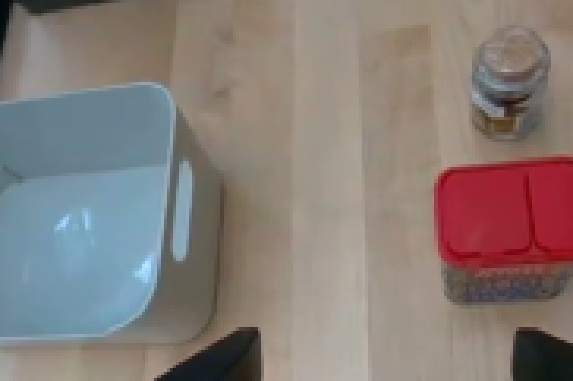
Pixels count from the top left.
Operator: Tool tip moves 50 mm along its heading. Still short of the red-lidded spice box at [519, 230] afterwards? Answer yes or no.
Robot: yes
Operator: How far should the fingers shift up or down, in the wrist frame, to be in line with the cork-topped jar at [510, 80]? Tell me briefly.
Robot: Just 51 mm up.
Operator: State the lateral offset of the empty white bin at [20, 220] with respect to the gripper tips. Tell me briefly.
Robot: 237 mm to the left to line up with the empty white bin at [20, 220].
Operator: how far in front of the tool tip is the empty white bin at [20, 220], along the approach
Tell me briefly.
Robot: 271 mm forward.
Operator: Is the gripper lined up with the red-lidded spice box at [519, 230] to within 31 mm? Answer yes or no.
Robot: no
